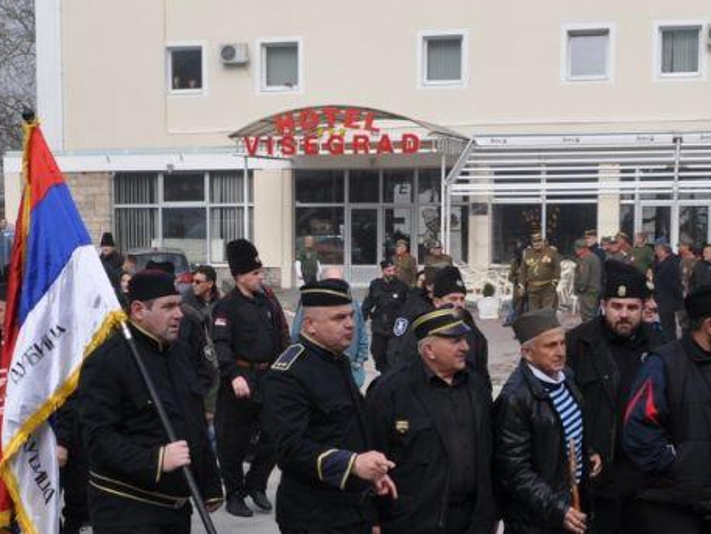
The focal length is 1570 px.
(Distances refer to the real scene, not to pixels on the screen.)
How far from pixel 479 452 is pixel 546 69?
3366cm

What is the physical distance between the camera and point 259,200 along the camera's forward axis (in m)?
41.0

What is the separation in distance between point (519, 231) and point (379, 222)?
3.76m

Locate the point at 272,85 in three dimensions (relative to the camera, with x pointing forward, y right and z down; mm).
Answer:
(41372, -2213, -4737)

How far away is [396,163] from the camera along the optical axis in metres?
40.3

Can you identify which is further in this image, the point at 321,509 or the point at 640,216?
the point at 640,216

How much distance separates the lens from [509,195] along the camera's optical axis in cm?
3789

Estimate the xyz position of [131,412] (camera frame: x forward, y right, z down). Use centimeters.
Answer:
(652, -94, 61)

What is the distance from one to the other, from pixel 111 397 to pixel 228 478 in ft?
17.9

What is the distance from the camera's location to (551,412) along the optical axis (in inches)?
272

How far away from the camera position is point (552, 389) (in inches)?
274

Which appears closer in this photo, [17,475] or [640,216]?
[17,475]

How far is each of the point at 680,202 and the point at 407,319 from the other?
2420 cm

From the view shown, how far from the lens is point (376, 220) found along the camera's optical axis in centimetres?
4078

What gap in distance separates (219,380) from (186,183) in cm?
3041

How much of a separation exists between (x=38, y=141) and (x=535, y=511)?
2783 mm

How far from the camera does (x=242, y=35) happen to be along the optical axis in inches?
1623

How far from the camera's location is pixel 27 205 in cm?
706

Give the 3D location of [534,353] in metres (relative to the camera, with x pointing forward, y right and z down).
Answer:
(6.98, 0.78, 0.38)

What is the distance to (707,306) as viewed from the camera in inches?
287
